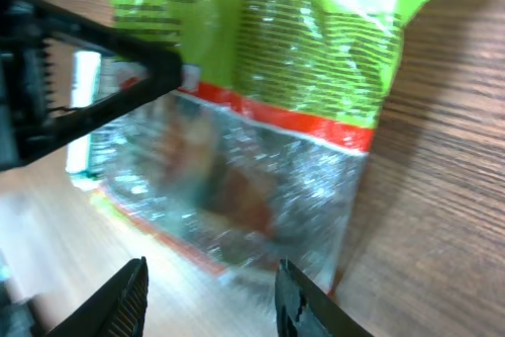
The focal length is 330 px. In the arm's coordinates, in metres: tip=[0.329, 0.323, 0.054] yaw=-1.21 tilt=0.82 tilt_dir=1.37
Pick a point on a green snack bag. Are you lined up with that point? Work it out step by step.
Green snack bag: pixel (269, 34)
Where the gripper would land, going straight down: (310, 232)
Gap right in the image ≈ -0.010 m
Gap up in the image ≈ 0.082 m
Image right, in the arm's axes = (cos(yaw), sin(yaw)) = (cos(-1.21), sin(-1.21)) = (0.353, -0.936)
Image up, in the arm's axes = (-sin(yaw), cos(yaw)) = (0.936, 0.353)
Move = gap right × image right + gap up × image up = -0.010 × (0.353, -0.936) + 0.082 × (0.936, 0.353) = (0.073, 0.038) m
Goal = tip + move = (0.329, 0.323) + (0.073, 0.038) = (0.402, 0.361) m
Distance to move = √(0.073² + 0.038²) = 0.082 m
Lined up (within 0.02 m)? 0.082 ≥ 0.02, so no
